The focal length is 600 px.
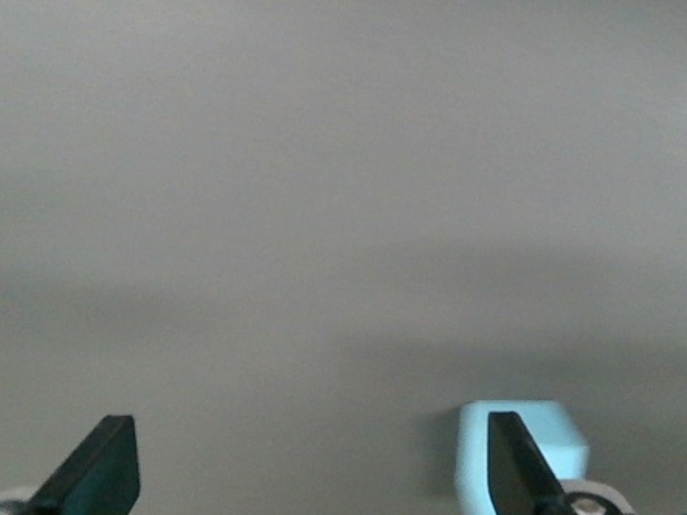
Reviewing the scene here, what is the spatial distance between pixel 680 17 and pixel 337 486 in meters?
0.38

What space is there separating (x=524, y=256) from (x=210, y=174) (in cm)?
21.1

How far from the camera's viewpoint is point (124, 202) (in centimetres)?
38.6

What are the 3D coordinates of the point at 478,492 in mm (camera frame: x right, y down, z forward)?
(90, 157, 408)

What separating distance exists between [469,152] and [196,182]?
0.17 meters

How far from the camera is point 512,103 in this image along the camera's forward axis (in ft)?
1.21

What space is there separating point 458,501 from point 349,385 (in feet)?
0.39

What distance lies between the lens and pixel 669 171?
380 mm

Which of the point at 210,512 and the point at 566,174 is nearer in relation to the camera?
the point at 566,174

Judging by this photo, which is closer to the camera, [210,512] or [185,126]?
[185,126]

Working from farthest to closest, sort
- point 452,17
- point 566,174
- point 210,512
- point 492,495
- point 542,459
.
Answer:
point 210,512, point 566,174, point 452,17, point 492,495, point 542,459

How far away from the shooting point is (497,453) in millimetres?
142

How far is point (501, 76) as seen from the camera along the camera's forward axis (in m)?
0.36

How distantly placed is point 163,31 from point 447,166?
0.19 m

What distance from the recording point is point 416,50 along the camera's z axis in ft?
1.19

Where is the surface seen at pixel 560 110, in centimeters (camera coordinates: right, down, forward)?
(13.6, -9.2, 37.0)

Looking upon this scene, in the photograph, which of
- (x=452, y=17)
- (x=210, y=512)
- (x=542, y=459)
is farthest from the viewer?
(x=210, y=512)

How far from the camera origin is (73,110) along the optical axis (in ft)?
1.22

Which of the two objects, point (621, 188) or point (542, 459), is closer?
point (542, 459)

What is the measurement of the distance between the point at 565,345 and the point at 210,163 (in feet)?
0.87

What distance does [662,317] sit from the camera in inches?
15.92

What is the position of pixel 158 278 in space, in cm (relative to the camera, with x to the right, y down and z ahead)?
(-12.1, 1.3, 39.8)

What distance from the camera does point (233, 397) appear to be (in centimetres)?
41.9
